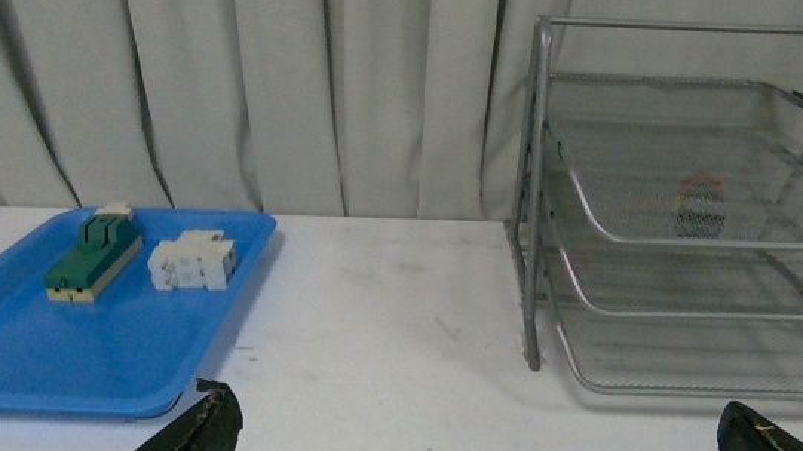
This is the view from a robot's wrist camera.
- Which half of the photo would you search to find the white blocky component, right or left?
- Left
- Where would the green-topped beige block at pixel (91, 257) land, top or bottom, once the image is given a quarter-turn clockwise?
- Top
